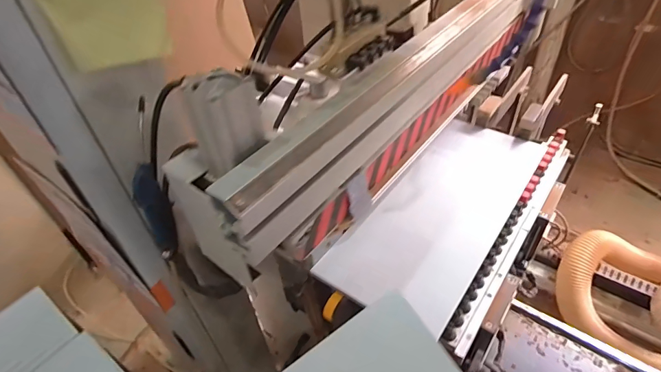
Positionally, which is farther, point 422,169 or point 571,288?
point 571,288

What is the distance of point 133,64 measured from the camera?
1.851ft

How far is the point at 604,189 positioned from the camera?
195.0 cm

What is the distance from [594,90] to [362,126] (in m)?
1.93

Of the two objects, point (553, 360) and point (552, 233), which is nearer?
point (553, 360)

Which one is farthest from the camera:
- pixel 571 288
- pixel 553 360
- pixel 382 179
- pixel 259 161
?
pixel 571 288

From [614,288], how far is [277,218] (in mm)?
1457

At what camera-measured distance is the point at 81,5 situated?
497mm

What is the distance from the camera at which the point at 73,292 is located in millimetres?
1833

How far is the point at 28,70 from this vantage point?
502 mm

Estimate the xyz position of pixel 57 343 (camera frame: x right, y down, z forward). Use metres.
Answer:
(-0.621, 0.358, 0.885)

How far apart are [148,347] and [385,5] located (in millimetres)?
1531

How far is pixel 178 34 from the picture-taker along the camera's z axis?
1.901 ft

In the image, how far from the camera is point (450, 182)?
2.499 ft

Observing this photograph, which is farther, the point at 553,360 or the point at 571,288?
the point at 571,288

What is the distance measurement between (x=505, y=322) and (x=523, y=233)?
1.701 ft

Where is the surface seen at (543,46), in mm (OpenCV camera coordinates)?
(1065, -698, 1943)

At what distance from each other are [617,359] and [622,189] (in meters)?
1.13

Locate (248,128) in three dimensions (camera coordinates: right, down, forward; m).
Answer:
(-0.096, -0.068, 0.454)

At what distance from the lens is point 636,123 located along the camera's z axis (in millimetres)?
1969

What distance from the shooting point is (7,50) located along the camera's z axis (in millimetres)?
463

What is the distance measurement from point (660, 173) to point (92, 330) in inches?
104.77

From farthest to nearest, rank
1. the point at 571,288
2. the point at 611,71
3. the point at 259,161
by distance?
the point at 611,71 → the point at 571,288 → the point at 259,161
